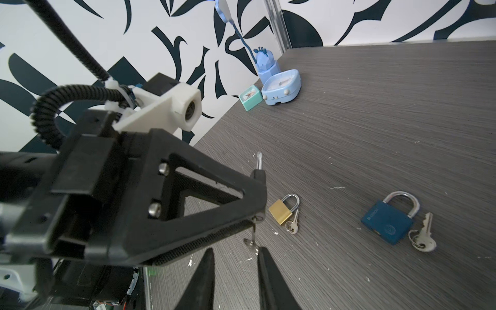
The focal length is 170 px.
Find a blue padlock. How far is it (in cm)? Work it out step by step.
Location: (385, 218)
Edges: (378, 233), (408, 193)
Size in the image = sqrt((408 - 378)^2 + (233 - 193)^2) = 50 px
Physical size ≈ 6.4 cm
Depth = focal length * physical size / size in the image = 170 * 6.4 / 50 = 21.8 cm
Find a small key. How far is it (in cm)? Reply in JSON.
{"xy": [424, 244], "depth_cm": 18.7}
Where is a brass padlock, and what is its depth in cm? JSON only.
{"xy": [281, 213], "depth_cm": 28.4}
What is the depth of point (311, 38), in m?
0.577
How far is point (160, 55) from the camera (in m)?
0.511
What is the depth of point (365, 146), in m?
0.286
